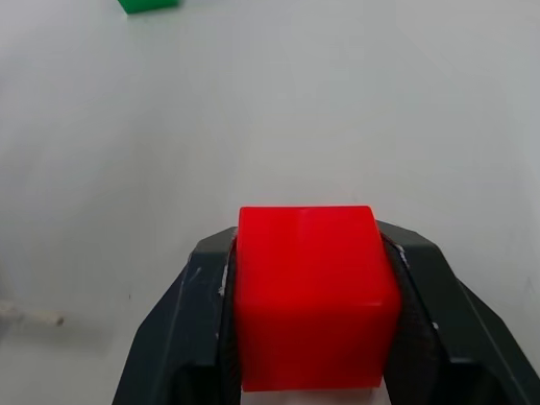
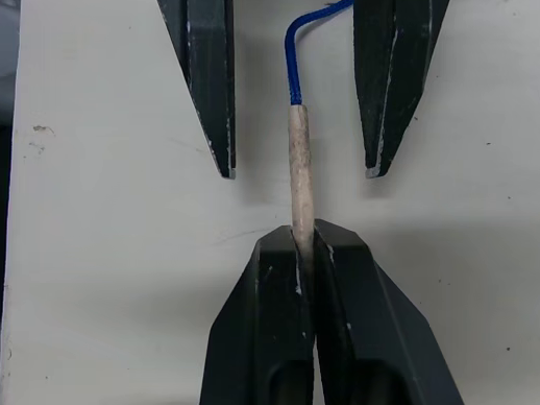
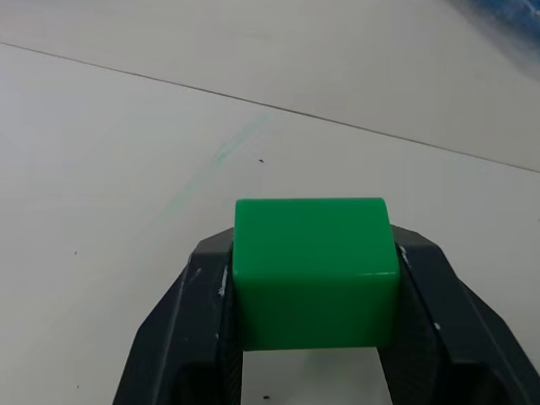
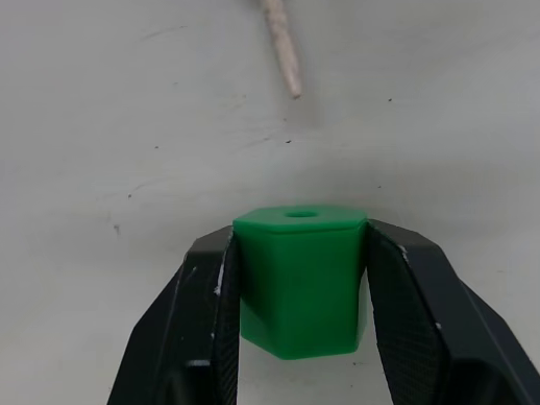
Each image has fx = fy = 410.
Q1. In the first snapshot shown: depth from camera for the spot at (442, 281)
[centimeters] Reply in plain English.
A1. The camera sees the spot at (442, 281) at a depth of 6.7 cm.

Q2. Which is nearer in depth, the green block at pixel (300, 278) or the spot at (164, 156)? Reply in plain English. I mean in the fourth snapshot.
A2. Between the green block at pixel (300, 278) and the spot at (164, 156), the lens is nearest to the green block at pixel (300, 278).

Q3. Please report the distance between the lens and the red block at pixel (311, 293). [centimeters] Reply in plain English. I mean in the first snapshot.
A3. The red block at pixel (311, 293) is at a depth of 7.0 cm.

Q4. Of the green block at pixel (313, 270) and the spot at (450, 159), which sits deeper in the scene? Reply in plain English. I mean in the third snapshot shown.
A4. In terms of distance to the camera, between the green block at pixel (313, 270) and the spot at (450, 159) the larger belongs to the spot at (450, 159).

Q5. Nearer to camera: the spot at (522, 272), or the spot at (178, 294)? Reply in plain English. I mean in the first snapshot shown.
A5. Comparing how far the spot at (522, 272) and the spot at (178, 294) are from the camera, the nearer is the spot at (178, 294).

